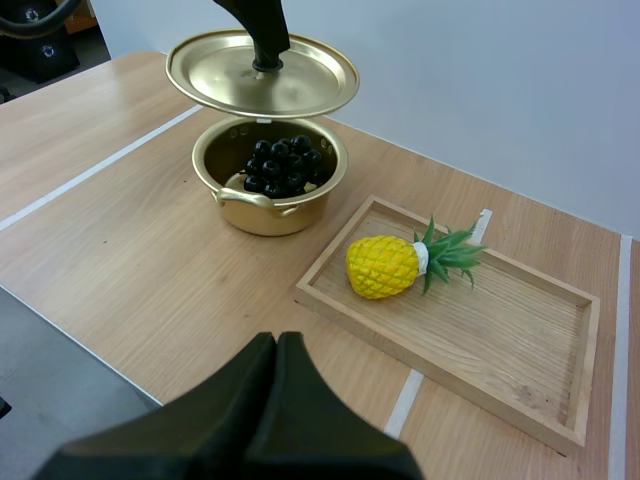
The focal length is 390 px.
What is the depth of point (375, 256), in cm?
34.4
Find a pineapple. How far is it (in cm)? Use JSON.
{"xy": [385, 264], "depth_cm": 34.1}
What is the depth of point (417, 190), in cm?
51.1
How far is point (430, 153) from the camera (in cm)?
55.7
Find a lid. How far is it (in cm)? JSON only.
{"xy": [212, 67], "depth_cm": 34.5}
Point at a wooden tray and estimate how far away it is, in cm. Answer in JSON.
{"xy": [510, 342], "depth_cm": 36.3}
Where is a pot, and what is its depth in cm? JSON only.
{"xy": [223, 149], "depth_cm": 46.0}
